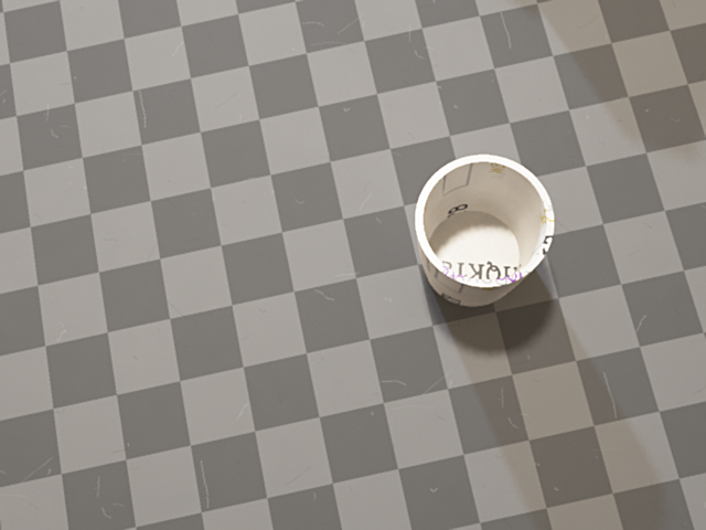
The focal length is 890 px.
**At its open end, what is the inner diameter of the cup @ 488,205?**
51mm

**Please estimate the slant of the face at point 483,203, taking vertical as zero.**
5 degrees

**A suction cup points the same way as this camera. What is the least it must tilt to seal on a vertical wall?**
75 degrees

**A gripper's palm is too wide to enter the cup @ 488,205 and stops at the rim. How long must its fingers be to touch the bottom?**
55mm

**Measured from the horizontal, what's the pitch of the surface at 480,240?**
0 degrees

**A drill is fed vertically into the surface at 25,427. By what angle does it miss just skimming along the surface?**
90 degrees

